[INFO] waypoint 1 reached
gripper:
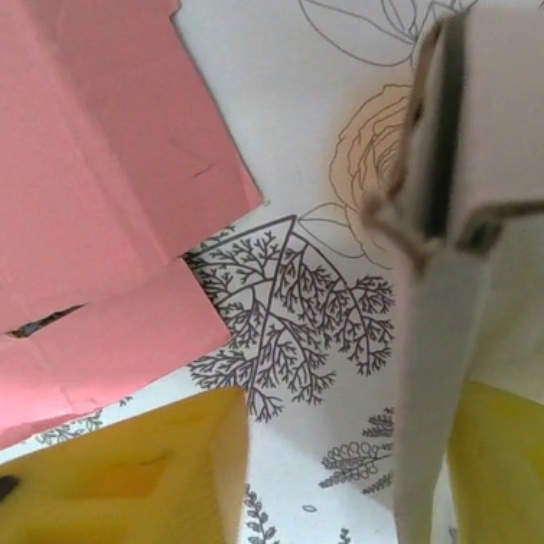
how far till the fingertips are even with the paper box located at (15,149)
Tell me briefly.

0.9 inches in the pointing direction.

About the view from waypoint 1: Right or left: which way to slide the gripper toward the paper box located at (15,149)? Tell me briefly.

Left.

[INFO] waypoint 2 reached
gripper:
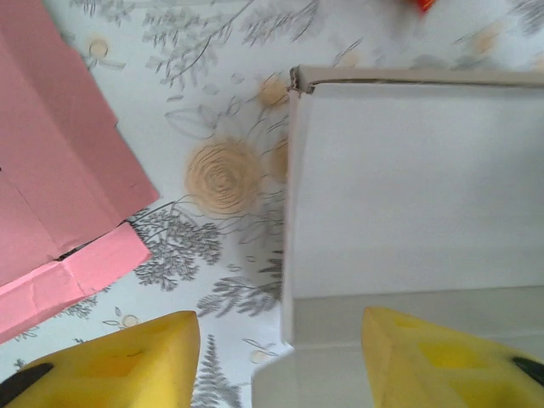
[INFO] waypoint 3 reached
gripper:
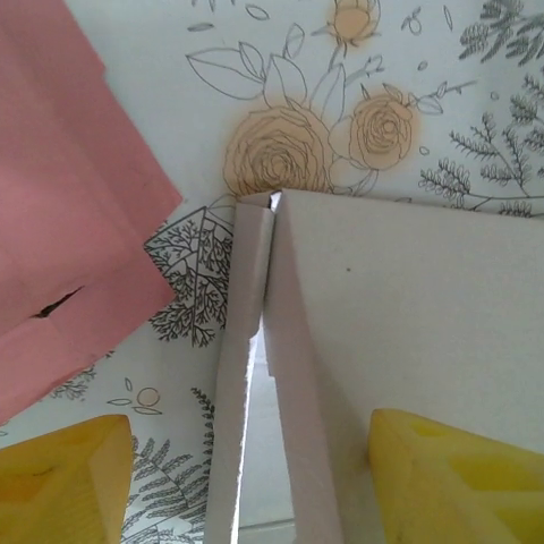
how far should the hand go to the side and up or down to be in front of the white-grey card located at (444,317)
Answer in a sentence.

Translate 2.2 inches to the right and 0.2 inches up.

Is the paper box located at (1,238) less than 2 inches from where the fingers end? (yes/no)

no

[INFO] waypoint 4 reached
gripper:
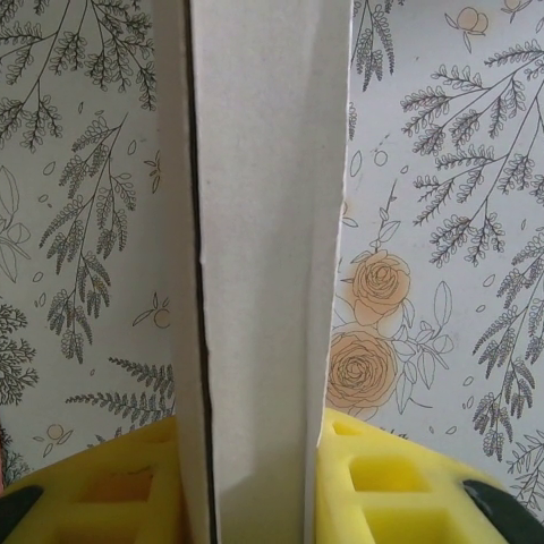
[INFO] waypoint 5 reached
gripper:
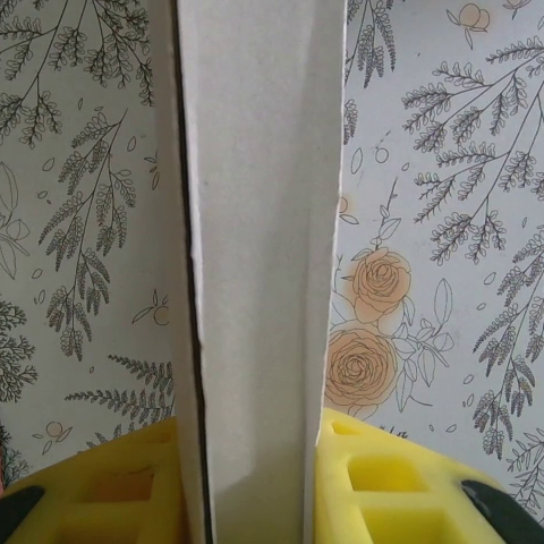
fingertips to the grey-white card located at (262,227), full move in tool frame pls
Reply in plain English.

Roughly 0.0 inches to the right, 2.0 inches up and 0.5 inches back.

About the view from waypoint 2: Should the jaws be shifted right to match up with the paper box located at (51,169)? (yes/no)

no

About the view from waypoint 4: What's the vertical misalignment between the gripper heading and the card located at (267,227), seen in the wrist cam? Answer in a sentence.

Shift 2.0 inches up to line up.

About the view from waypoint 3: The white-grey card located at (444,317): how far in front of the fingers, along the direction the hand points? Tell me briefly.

Looks like 1.5 inches.

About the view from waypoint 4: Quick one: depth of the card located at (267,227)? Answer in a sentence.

It's 2.4 inches away.

